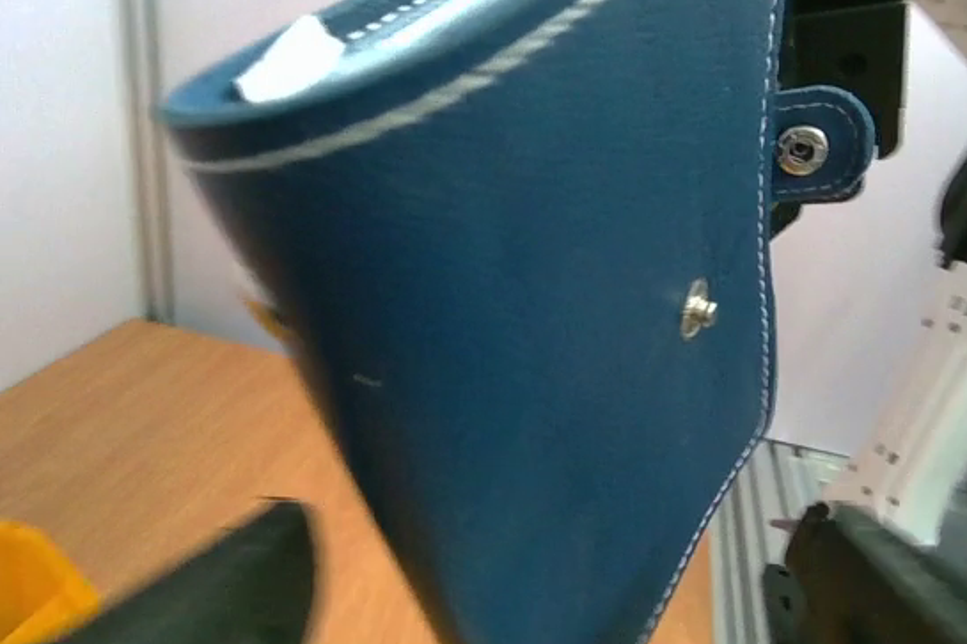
For the card holder located at (x=536, y=465), the stationary target, which direction must the small yellow bin located at (x=31, y=612) be moved horizontally in the image?
right
Quick question: up or down in the image to get the gripper away from the card holder located at (x=536, y=465)?
down
